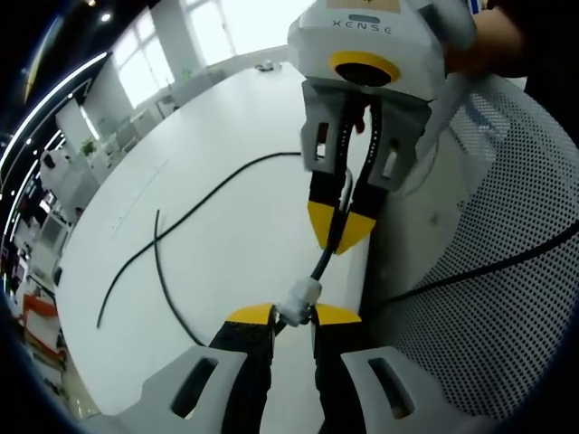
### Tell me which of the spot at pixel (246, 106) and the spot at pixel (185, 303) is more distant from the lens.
The spot at pixel (246, 106)

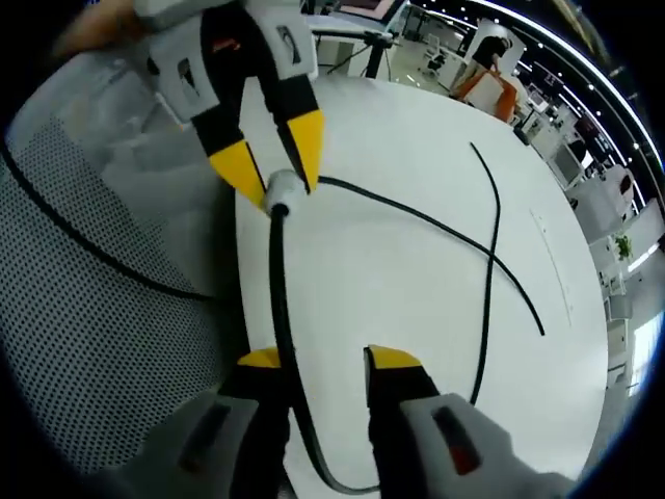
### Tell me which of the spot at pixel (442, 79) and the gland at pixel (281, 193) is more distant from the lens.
The spot at pixel (442, 79)

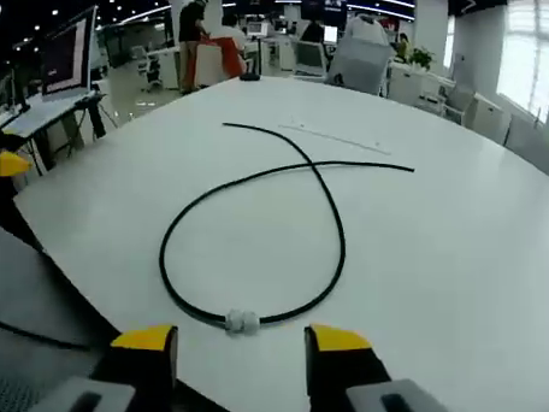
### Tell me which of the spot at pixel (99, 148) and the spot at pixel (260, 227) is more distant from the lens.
The spot at pixel (99, 148)

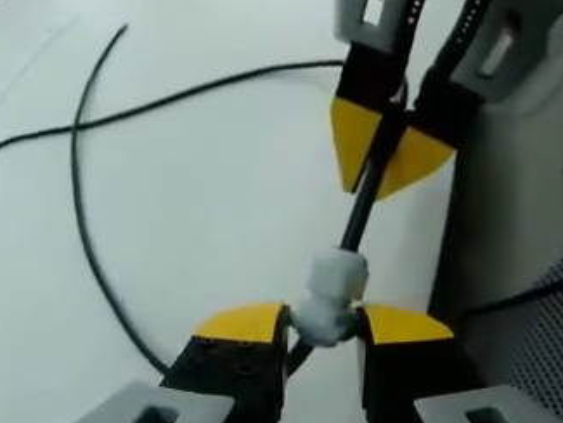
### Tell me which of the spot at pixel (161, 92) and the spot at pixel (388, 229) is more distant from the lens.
The spot at pixel (161, 92)

